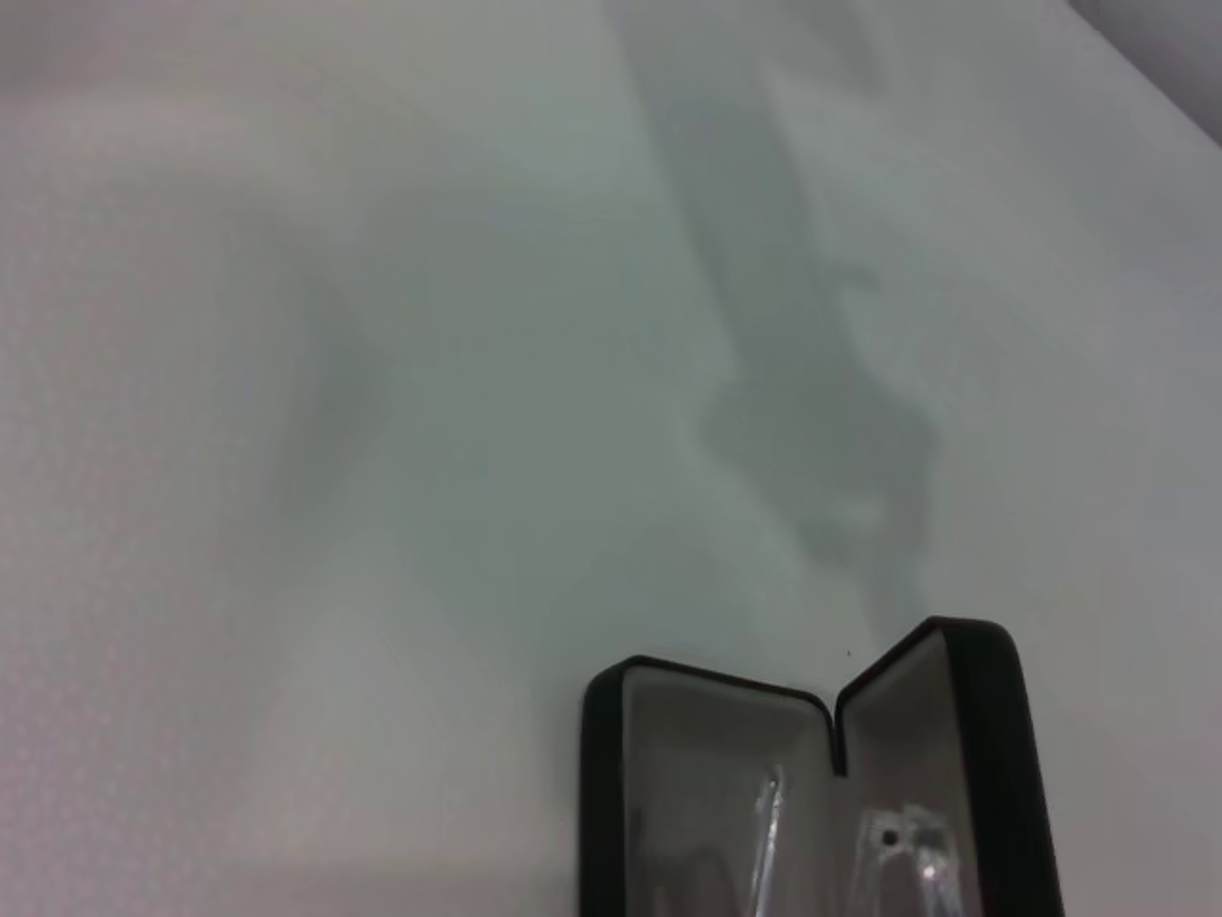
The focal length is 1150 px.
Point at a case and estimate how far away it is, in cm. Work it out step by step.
Pixel: (736, 803)
Edges: (581, 767), (1037, 767)
Span in the image = 1037 - 581 = 456 px
Actual span: about 9.6 cm
Distance from the camera = focal length * actual span / span in the image = 1150 * 9.6 / 456 = 24.2 cm
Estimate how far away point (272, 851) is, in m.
0.218
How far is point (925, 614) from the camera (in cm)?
35.2
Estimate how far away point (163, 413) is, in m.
0.241
